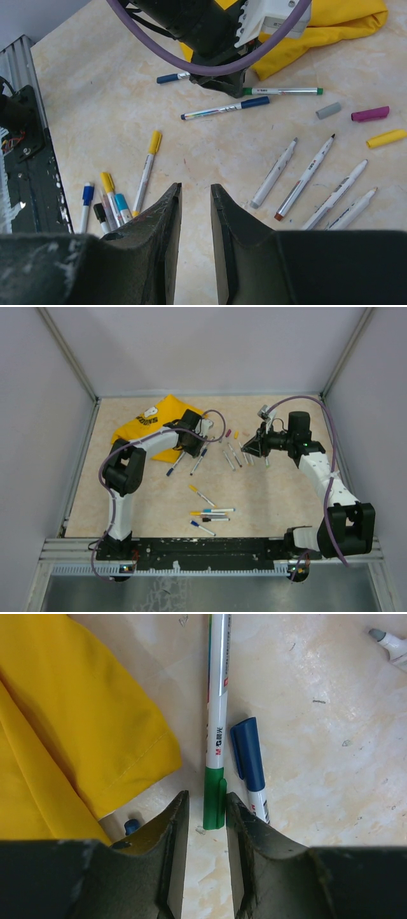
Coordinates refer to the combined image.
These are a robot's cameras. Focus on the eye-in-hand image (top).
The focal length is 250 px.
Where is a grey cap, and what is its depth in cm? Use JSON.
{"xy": [329, 110], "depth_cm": 33.4}
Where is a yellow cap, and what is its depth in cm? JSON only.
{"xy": [386, 137], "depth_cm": 29.9}
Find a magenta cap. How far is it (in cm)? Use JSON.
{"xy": [371, 113], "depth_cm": 31.3}
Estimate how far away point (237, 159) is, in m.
0.362
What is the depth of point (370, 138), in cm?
31.2
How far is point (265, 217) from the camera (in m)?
0.323
